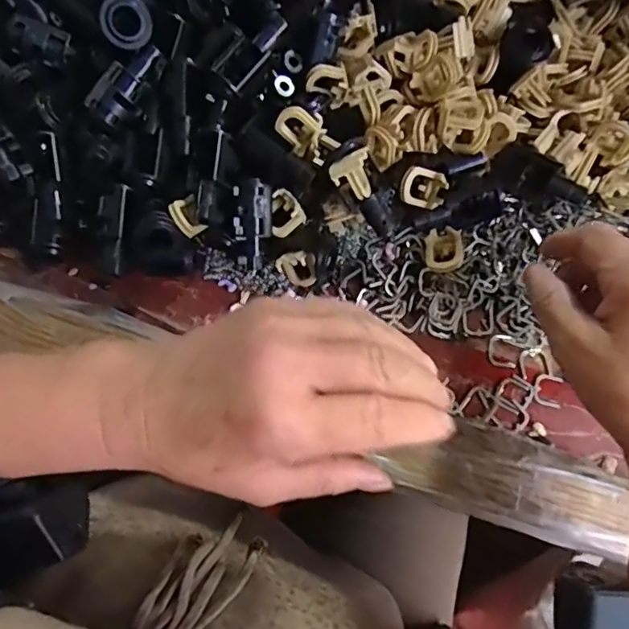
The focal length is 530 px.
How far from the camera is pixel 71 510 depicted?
8.54 inches

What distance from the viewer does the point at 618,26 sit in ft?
1.14

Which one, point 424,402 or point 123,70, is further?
point 123,70

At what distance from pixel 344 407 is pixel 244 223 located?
6.43 inches

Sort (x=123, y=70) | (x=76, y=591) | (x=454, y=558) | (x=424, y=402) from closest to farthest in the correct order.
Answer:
(x=424, y=402)
(x=76, y=591)
(x=123, y=70)
(x=454, y=558)

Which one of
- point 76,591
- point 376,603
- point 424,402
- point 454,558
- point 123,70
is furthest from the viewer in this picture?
point 454,558

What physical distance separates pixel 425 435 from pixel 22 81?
0.30 meters

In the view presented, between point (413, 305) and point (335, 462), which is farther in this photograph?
point (413, 305)

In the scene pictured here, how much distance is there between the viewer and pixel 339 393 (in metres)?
0.18

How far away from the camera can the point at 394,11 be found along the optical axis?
0.33m

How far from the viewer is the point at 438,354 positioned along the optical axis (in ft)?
1.05

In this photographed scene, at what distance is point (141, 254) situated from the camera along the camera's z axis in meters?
0.30

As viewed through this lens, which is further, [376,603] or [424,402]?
[376,603]

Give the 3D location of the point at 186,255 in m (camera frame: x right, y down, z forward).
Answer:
(-0.076, -0.035, 0.311)

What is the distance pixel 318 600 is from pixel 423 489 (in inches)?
3.71

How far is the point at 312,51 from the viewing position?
0.30m

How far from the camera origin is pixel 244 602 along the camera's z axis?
0.28 m

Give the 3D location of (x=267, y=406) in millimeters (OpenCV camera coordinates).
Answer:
(-15, 29, 167)

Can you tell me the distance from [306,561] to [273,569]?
0.05 meters

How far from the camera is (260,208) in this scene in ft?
0.99

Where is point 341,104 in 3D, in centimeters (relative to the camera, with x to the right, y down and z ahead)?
(1.7, -12.9, 32.3)

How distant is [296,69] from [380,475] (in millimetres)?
235

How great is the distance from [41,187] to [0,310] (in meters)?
0.08
